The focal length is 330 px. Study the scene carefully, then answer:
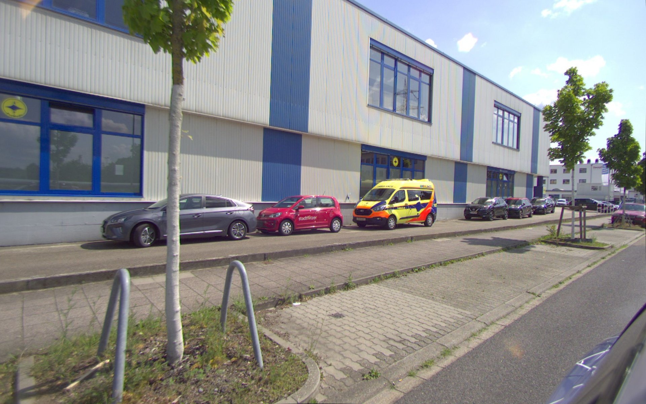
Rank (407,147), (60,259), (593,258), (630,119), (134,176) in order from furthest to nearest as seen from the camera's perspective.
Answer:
(630,119), (407,147), (134,176), (593,258), (60,259)

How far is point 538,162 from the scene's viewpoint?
3442 cm

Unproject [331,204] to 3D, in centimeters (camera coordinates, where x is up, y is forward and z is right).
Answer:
(-25, 1374, 52)

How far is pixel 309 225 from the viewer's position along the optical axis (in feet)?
41.5

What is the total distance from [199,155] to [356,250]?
23.2 ft

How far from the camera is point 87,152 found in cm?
991

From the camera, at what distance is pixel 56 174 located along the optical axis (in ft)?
31.0

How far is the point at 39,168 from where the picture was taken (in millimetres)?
9199

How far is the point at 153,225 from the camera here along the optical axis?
938cm

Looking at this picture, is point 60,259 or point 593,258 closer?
point 60,259

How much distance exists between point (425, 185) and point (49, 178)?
15.3 m

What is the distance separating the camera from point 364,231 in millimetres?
13871

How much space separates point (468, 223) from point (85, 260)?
735 inches

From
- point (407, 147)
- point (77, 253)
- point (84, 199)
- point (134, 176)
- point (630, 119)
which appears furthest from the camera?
point (630, 119)

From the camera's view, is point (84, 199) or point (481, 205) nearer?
point (84, 199)

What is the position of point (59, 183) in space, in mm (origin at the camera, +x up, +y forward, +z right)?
(409, 9485, -7370)

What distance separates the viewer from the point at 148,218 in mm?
8983

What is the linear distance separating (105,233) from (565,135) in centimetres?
1524

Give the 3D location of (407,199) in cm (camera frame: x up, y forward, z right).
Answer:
(-7, 1610, 429)

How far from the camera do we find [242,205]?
35.5 ft

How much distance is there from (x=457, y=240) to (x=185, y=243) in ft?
27.3

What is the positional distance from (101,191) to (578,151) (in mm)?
16044

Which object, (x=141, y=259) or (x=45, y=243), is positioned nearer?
(x=141, y=259)
